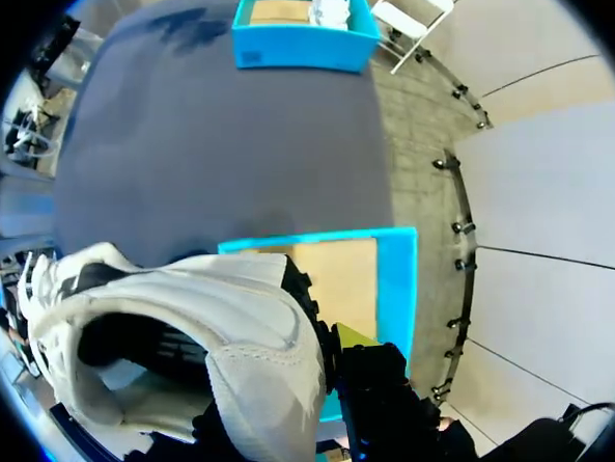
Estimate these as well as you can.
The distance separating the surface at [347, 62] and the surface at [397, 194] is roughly 1081 mm.
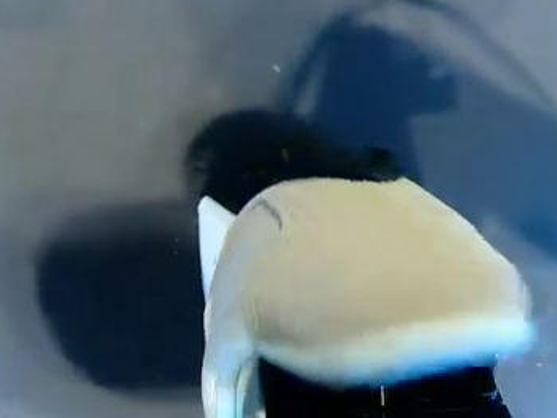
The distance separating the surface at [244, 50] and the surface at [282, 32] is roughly 20 mm.
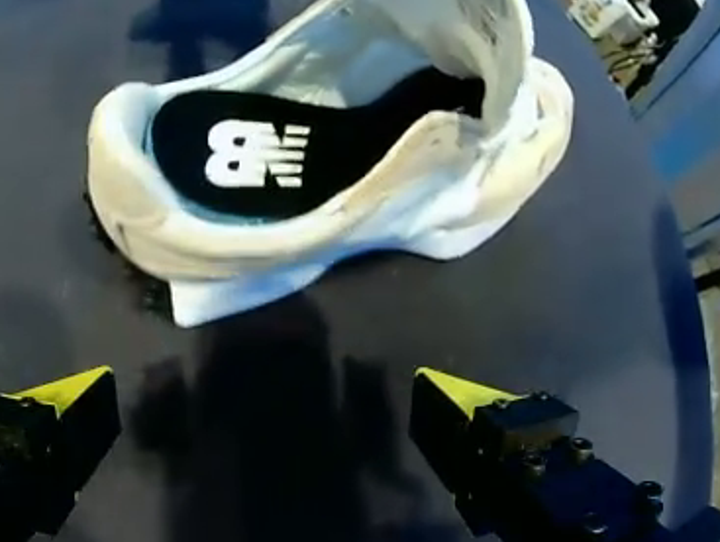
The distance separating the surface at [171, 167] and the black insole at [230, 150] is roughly 26 mm.
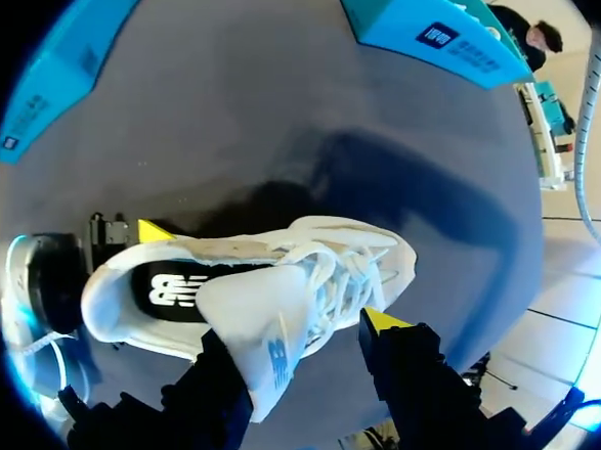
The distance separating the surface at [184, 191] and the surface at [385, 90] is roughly 274 mm.
